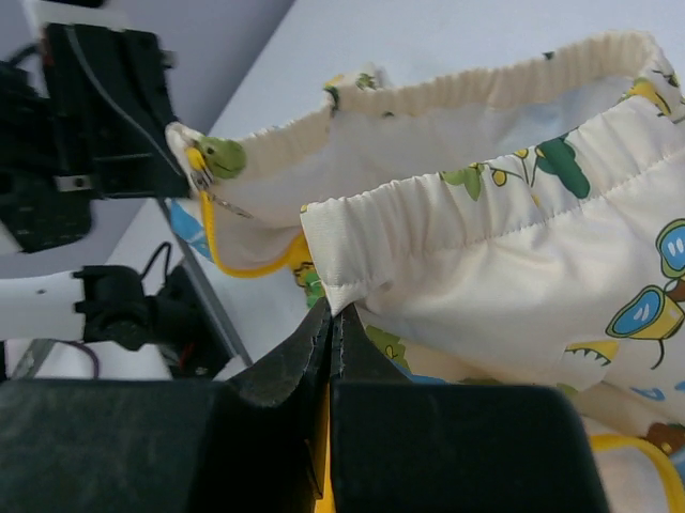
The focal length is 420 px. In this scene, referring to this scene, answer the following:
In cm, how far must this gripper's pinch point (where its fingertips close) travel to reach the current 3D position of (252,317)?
38.1

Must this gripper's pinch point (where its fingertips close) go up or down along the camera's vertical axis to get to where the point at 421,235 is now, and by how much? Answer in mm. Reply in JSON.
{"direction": "up", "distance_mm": 25}

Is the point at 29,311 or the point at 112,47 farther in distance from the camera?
the point at 29,311

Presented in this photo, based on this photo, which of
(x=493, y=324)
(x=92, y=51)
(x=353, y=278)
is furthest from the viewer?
(x=92, y=51)

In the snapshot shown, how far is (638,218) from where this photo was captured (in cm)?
15.4

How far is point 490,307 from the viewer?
5.80 inches

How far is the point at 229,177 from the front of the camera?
0.689 feet

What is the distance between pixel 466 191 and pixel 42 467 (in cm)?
14.2

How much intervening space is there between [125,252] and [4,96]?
557 millimetres

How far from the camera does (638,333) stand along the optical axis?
0.157 meters

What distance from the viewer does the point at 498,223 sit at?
155 millimetres

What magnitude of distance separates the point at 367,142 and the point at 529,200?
10.6 cm

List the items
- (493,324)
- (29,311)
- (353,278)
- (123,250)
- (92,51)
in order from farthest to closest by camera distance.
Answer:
(123,250) → (29,311) → (92,51) → (493,324) → (353,278)

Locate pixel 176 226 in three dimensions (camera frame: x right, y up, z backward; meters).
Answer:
(-0.101, 0.016, -0.242)

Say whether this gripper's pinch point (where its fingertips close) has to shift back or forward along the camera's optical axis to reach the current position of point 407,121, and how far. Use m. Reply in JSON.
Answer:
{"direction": "forward", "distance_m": 0.090}

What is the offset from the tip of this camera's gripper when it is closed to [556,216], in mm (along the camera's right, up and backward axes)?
(82, 33, -7)

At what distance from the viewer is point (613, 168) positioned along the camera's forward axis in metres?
0.161

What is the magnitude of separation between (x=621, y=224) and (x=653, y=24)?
0.270 meters

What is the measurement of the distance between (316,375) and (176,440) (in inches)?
2.03

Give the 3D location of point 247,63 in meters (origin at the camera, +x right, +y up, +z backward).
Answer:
(-0.174, 0.321, -0.700)

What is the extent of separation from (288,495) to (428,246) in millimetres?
102

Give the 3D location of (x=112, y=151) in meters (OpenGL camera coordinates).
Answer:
(-0.139, 0.061, -0.243)

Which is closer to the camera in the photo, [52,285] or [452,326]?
[452,326]

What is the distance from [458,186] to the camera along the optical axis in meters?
0.150

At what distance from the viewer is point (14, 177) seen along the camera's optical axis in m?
0.238

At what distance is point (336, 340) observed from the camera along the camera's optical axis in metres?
0.101
